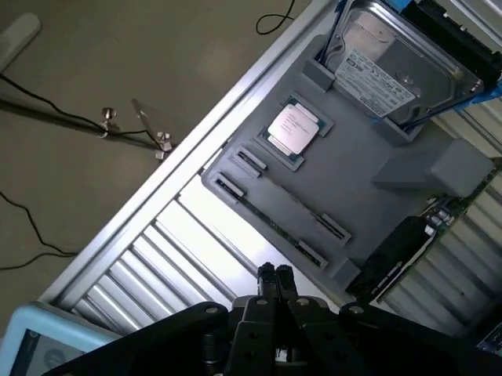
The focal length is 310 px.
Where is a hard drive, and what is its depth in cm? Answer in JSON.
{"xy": [391, 72], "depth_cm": 22.2}
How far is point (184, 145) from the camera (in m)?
0.34
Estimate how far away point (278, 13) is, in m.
1.15
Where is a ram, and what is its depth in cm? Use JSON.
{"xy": [271, 221], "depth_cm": 32.8}
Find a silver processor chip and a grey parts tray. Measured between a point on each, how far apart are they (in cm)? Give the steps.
Silver processor chip: pixel (292, 127), depth ≈ 31.4 cm
Grey parts tray: pixel (353, 188), depth ≈ 32.3 cm
Gap across the image ≈ 9.0 cm
Depth gap = 32.3 - 31.4 = 0.9 cm
Distance = √(gap across the image² + depth gap²) = √(9.0² + 0.9²) = 9.0 cm
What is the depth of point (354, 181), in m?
0.32
